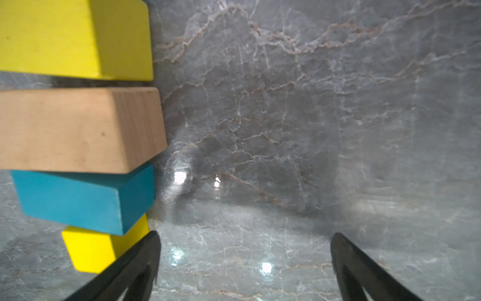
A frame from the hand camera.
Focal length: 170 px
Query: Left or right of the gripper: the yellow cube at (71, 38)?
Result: Left.
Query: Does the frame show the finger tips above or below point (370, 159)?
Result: Below.
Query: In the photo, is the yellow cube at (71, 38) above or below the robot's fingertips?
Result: Above.
